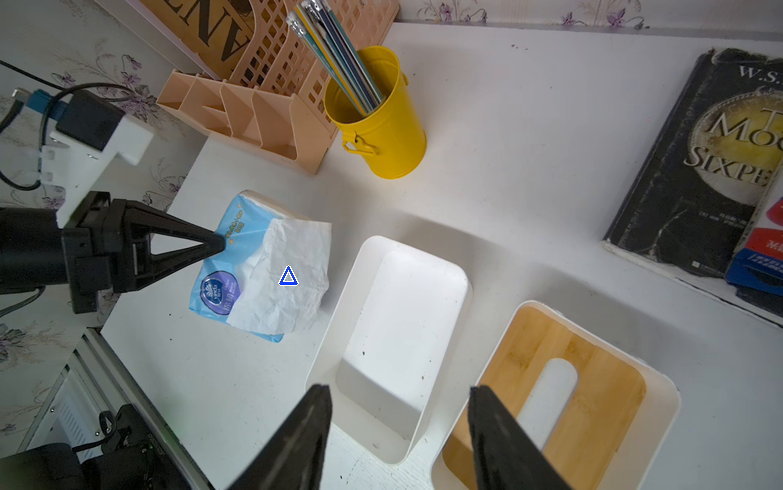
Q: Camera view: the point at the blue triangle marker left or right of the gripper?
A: Left.
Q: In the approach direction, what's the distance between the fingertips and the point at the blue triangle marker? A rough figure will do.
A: ~0.17 metres.
